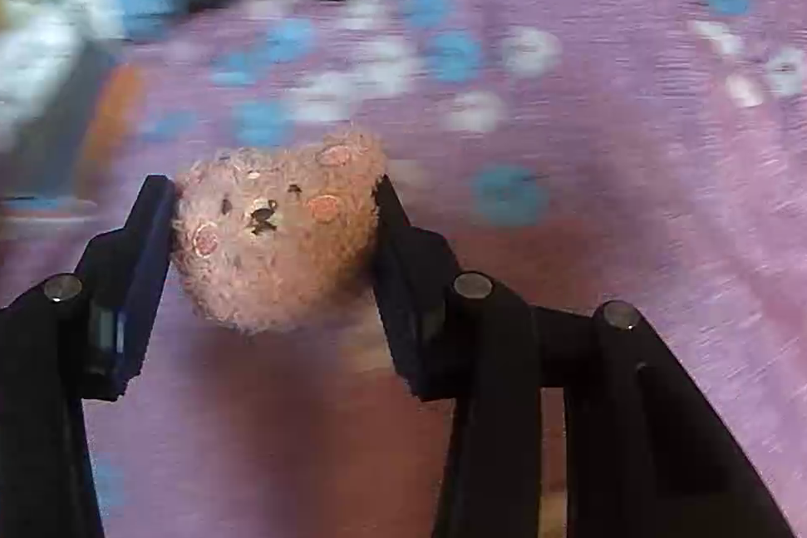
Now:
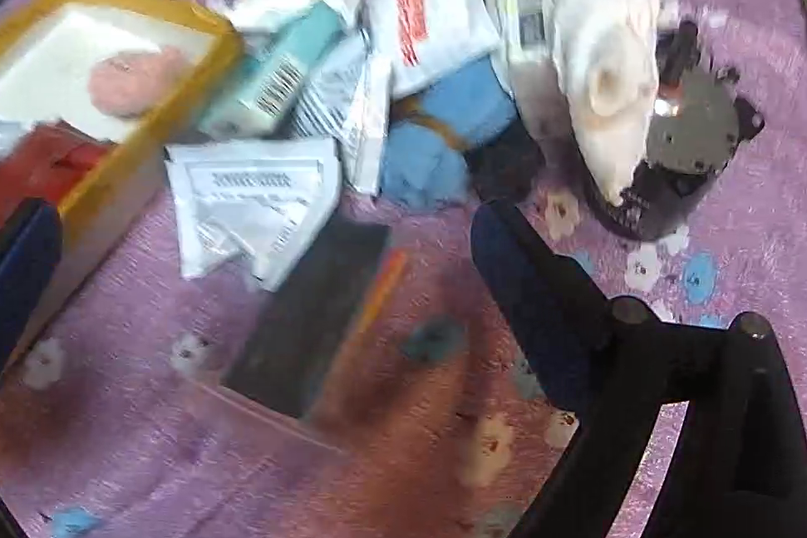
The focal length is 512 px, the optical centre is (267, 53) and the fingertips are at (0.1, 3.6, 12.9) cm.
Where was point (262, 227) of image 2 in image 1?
[35, 88]
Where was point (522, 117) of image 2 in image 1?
out of view
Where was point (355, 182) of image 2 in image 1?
[98, 31]
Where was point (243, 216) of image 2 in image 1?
[22, 86]
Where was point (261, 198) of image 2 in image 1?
[31, 68]
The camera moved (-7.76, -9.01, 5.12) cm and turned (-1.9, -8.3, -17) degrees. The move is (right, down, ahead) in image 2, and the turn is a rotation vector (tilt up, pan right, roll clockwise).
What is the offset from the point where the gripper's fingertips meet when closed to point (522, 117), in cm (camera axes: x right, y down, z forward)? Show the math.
In image 1: out of view, so can't triangulate
Depth by eye ≈ 18.7 cm
Right of the camera ≈ 10.3 cm
Down from the camera ≈ 2.6 cm
Offset = (right, down, depth) − fingertips = (10.3, 2.6, 18.7) − (0.1, 3.6, 12.9) = (10.2, -1.0, 5.8) cm
If I closed now, would that point be between the fingertips? no
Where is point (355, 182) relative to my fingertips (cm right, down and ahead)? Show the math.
In image 1: (98, 31)
Lens distortion: small
Corrected for the turn = (98, 31) rotated by (1.9, 8.3, 17) degrees = (191, -21)
Shift in y = -21 − 182 = -203 px
Pixels from centre = -21 − 53 = -74 px
Depth = (focal length × move down − pixels from centre × move ahead) ÷ shift = (512 × (-9.01) − (-74) × 5.12) ÷ (-203) = (-4613.12 − (-378.88)) ÷ (-203) = -4234.24 ÷ (-203) = 20.9 cm
Right of the camera ≈ 3.7 cm
Down from the camera ≈ 5.4 cm
Offset = (right, down, depth) − fingertips = (3.7, 5.4, 20.9) − (0.1, 3.6, 12.9) = (3.6, 1.8, 8.0) cm
If I closed now, would that point be between the fingertips? no
